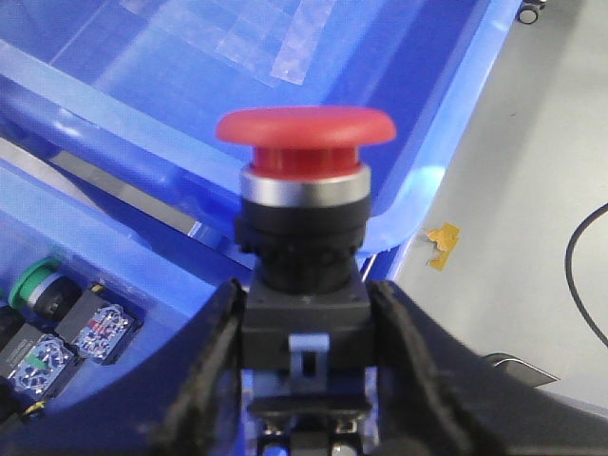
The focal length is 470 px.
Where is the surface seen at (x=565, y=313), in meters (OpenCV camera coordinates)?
(0.688, 0.277, 1.249)

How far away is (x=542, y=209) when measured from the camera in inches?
52.93

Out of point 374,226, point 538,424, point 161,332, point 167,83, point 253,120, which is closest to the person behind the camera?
point 538,424

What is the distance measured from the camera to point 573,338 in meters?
1.225

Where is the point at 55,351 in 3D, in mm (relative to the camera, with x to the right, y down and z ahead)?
(-155, 89, 295)

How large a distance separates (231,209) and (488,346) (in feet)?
3.787

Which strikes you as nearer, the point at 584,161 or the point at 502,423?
the point at 502,423

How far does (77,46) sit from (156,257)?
32.9 cm

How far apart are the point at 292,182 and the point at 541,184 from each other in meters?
1.450

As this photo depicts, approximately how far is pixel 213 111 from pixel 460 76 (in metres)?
0.243

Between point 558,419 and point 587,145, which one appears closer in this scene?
point 558,419

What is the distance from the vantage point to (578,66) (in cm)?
151.9

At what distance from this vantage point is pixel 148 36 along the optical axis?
44.3 centimetres

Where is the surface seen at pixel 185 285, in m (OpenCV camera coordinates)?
(-0.048, 0.031, 0.189)

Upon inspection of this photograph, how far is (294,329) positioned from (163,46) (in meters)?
0.404

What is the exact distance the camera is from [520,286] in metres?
1.276

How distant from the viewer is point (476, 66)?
0.244 m

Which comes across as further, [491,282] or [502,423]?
[491,282]

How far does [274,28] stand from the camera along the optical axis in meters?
0.460

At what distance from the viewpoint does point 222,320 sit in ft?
0.324

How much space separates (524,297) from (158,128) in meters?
1.270

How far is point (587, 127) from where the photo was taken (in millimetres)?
1435

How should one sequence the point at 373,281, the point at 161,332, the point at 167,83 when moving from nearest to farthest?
the point at 373,281 → the point at 161,332 → the point at 167,83
